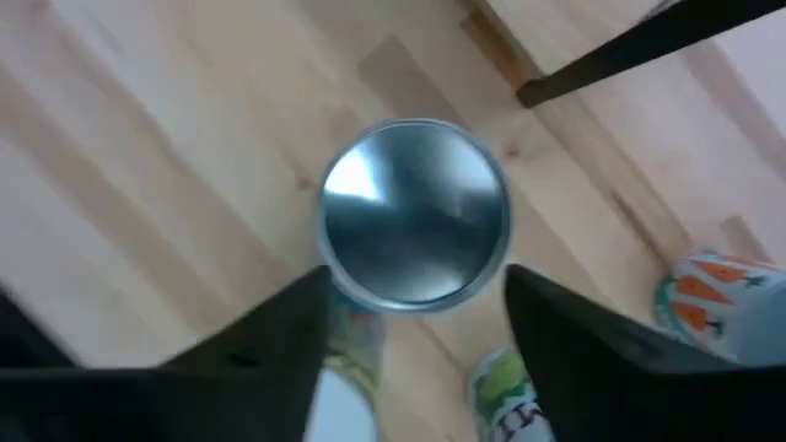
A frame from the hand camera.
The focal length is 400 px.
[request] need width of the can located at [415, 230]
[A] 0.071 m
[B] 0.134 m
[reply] A
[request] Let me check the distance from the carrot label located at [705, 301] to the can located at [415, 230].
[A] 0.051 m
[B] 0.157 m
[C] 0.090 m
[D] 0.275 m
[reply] B
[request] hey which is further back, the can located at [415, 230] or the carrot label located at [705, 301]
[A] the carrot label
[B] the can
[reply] A
